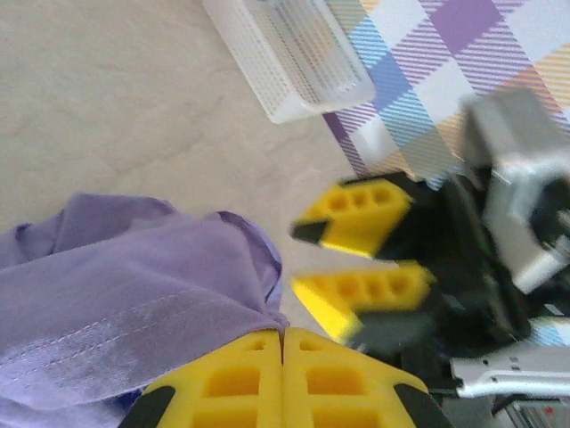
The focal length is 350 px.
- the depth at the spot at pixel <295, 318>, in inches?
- 20.1 in
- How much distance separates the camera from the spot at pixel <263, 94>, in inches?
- 24.5 in
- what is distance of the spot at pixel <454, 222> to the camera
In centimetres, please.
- 17.2 cm
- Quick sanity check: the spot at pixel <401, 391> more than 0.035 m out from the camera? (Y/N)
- Y
